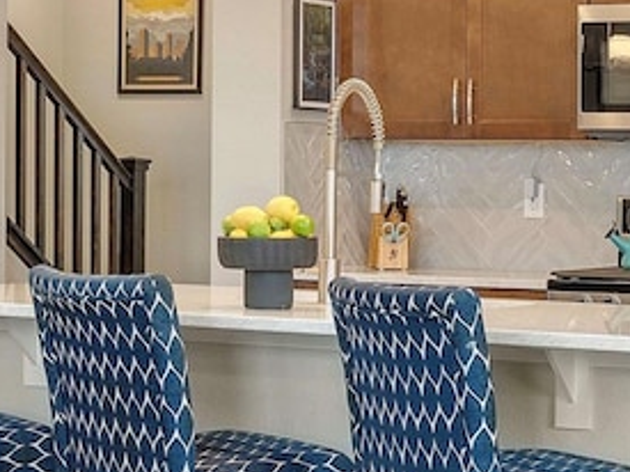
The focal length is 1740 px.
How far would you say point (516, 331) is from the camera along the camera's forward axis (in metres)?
3.39

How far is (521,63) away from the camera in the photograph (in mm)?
6122

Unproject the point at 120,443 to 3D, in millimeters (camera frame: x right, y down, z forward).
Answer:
(-381, 406, 3410)

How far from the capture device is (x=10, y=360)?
4420 millimetres

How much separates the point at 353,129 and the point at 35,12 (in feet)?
10.7

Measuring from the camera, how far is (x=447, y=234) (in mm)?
6619

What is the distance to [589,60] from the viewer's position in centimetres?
590

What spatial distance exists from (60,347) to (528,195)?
320 centimetres

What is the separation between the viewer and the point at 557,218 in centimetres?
638

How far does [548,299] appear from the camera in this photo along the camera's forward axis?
229 inches

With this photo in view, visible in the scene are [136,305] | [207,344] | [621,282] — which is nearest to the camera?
[136,305]

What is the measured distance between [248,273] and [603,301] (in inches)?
77.0

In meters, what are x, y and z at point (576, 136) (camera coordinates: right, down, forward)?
(0.91, -0.35, 6.04)

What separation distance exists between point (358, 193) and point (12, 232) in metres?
1.70

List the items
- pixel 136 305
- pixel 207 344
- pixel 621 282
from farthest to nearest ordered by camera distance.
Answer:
pixel 621 282
pixel 207 344
pixel 136 305

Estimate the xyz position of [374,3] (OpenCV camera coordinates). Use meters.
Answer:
(0.22, -0.85, 6.38)

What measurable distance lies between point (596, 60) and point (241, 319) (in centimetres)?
252

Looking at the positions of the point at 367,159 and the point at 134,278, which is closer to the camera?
the point at 134,278

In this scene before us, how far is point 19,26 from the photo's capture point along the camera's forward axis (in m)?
9.11

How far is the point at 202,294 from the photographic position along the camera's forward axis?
4.56m

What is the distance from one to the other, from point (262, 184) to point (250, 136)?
183mm

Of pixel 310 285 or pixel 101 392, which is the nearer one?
pixel 101 392

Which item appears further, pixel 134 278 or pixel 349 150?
pixel 349 150
